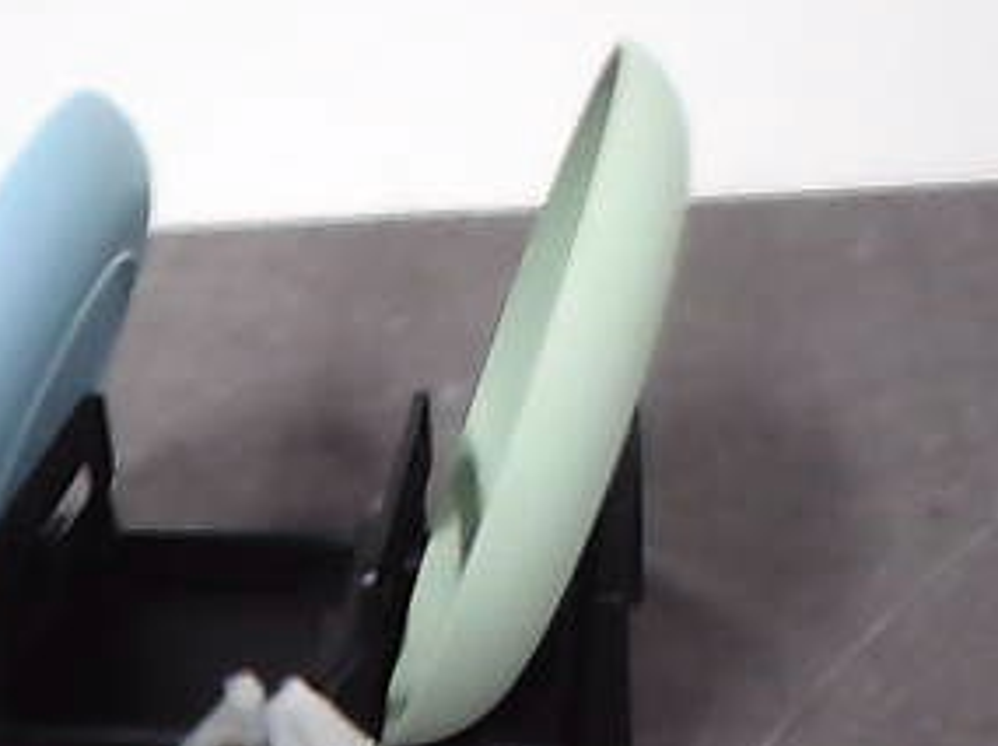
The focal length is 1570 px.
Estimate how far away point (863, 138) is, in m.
0.77
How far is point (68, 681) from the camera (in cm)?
50.0
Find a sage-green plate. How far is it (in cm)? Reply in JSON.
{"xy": [572, 348], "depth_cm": 34.3}
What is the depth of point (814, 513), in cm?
53.8
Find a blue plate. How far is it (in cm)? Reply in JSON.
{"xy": [12, 344], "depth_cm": 38.5}
